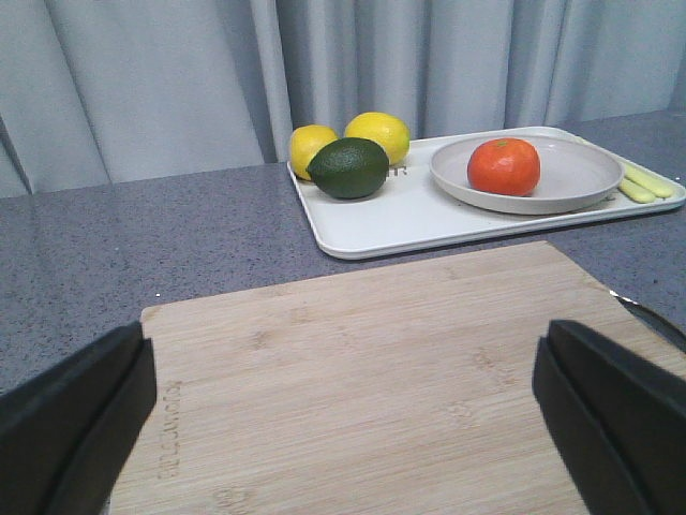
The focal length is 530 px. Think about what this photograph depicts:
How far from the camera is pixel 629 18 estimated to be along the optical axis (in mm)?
710

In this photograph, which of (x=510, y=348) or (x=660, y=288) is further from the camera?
(x=660, y=288)

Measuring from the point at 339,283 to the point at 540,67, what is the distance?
49.1 cm

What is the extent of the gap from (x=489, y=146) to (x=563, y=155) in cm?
14.8

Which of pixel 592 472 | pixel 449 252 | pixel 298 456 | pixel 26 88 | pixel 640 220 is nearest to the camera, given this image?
pixel 592 472

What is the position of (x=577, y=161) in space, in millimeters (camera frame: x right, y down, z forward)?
(272, -86, 621)

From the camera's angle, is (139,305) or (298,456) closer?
(298,456)

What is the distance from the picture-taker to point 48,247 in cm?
50.3

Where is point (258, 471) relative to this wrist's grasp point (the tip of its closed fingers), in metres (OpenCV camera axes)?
(-0.041, 0.081, 0.142)

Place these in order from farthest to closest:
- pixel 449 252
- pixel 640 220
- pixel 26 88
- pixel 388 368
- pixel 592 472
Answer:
pixel 26 88
pixel 640 220
pixel 449 252
pixel 388 368
pixel 592 472

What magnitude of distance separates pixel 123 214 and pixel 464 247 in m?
0.352

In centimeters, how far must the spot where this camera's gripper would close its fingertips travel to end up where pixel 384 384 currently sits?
19.8

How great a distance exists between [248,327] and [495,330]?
16.4cm

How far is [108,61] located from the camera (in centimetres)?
57.9

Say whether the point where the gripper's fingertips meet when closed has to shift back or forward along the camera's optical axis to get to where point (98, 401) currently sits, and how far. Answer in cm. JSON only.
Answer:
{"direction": "back", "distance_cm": 2.1}

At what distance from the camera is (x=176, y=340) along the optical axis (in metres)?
0.347

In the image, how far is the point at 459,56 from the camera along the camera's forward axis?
2.252 feet

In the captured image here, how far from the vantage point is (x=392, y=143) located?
0.612 meters

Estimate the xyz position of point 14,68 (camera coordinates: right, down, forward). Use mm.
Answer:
(-337, -171, 546)

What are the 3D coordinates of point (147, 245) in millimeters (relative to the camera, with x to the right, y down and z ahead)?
(-185, 9, 499)

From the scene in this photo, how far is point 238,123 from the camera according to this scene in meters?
0.651

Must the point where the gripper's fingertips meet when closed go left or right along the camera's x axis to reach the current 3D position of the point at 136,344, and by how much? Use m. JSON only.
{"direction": "left", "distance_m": 0.043}

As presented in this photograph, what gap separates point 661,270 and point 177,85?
20.48 inches

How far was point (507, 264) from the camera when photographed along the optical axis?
41.7 cm

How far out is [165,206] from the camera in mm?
573

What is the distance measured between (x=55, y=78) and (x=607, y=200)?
1.927ft
